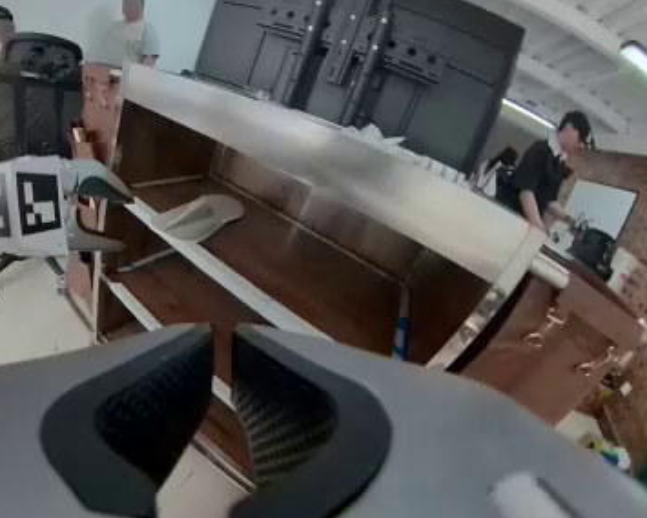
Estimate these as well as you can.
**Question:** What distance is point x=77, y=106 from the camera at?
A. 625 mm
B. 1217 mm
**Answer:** A

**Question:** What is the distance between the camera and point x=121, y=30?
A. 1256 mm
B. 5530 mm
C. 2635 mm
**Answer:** A

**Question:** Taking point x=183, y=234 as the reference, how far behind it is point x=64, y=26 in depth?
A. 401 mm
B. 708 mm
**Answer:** A

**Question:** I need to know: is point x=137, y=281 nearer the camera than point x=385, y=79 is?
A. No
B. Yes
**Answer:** B

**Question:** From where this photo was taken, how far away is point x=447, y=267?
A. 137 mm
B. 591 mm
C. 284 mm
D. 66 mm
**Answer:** B

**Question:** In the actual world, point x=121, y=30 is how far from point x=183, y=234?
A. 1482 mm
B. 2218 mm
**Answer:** B

